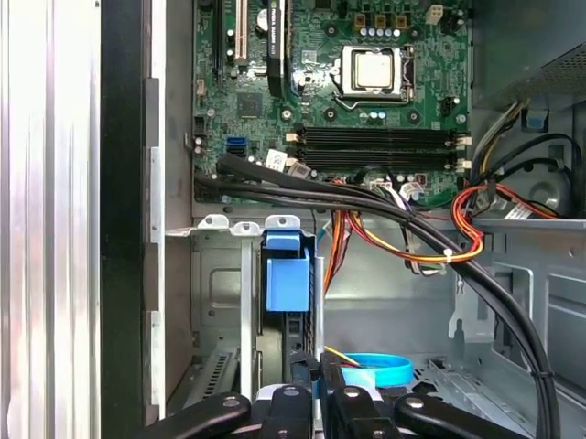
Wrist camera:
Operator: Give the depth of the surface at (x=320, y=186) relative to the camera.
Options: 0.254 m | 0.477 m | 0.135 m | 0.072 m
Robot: 0.254 m
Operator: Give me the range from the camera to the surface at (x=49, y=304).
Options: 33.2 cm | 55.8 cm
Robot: 33.2 cm
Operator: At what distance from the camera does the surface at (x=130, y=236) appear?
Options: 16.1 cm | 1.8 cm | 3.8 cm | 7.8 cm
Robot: 16.1 cm
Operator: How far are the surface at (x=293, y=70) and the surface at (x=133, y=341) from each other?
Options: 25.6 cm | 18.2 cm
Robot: 25.6 cm
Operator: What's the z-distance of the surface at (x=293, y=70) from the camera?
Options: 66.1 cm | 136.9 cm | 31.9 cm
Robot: 31.9 cm
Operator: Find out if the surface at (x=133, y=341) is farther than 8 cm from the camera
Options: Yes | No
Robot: Yes
